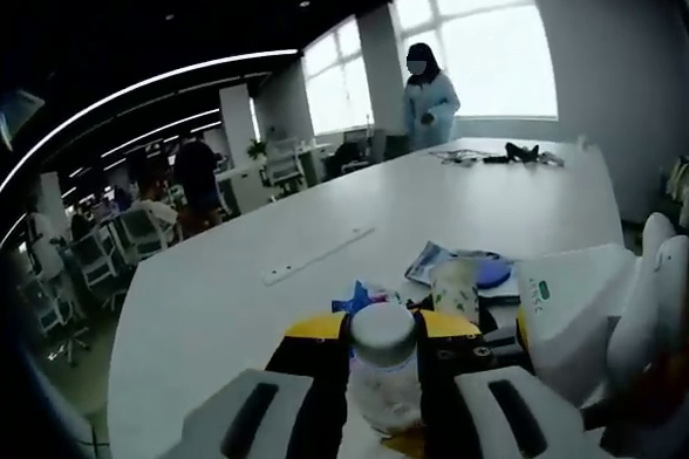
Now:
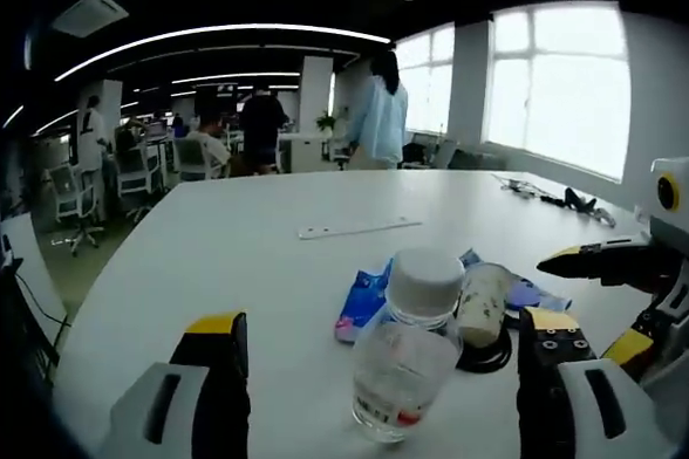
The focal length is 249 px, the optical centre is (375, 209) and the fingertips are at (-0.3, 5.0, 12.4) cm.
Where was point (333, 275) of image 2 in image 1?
[311, 312]
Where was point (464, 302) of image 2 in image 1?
[436, 302]
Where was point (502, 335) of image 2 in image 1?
[482, 318]
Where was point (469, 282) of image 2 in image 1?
[435, 281]
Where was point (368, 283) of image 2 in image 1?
[345, 310]
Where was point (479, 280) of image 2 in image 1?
[444, 278]
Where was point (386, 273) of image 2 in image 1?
[356, 297]
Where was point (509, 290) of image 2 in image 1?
[476, 274]
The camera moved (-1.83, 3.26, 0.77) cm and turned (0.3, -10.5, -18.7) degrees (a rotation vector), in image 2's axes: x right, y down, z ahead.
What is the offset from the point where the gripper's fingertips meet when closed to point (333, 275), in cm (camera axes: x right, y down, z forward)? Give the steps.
Same point in image 1: (311, 312)
Lens distortion: too large to triangulate
Depth ≈ 37.4 cm
Right of the camera ≈ -6.5 cm
Down from the camera ≈ 10.3 cm
From the fingertips = (right, down, depth) − fingertips = (-6.5, 10.3, 37.4) − (-0.3, 5.0, 12.4) = (-6.2, 5.3, 25.0) cm
If I closed now, would that point be between the fingertips? no
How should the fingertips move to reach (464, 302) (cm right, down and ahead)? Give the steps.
Same point in image 1: (436, 302)
Lens distortion: small
Without the rotation = (436, 302) rotated by (-0.3, 10.5, 18.7) degrees = (450, 331)
Shift in y = 331 − 302 = 29 px
Pixels from centre = 331 − 209 = 122 px
Depth = (focal length × move down − pixels from centre × move ahead) / shift = (249 × 3.26 − 122 × 0.77) / 29 = (811.74 − 93.94) / 29 = 717.8 / 29 = 24.8 cm
Right of the camera ≈ 9.8 cm
Down from the camera ≈ 10.2 cm
From the fingertips = (right, down, depth) − fingertips = (9.8, 10.2, 24.8) − (-0.3, 5.0, 12.4) = (10.1, 5.2, 12.4) cm
If I closed now, would that point be between the fingertips? no
